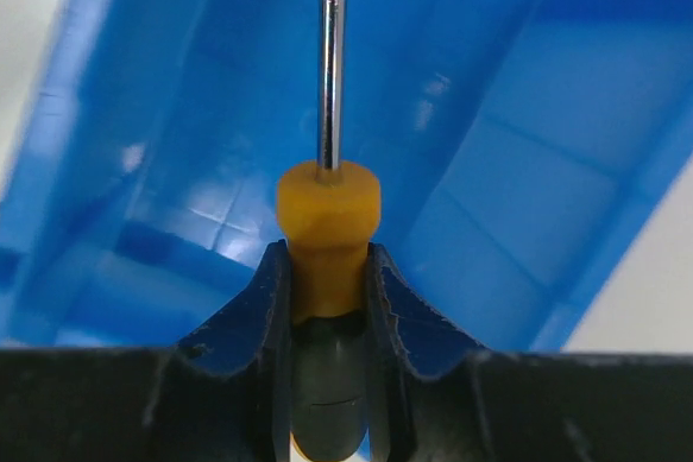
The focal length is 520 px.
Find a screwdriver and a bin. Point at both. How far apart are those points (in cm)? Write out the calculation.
Screwdriver: at (327, 213), depth ≈ 11.3 cm
Bin: at (574, 124), depth ≈ 18.0 cm
Difference across the image ≈ 9.0 cm
Depth difference = 18.0 - 11.3 = 6.7 cm
Straight-line distance = sqrt(difference across the image^2 + depth difference^2) = sqrt(9.0^2 + 6.7^2) = 11.2 cm
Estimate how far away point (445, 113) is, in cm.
24.3
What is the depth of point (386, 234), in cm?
26.0
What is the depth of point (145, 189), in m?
0.23
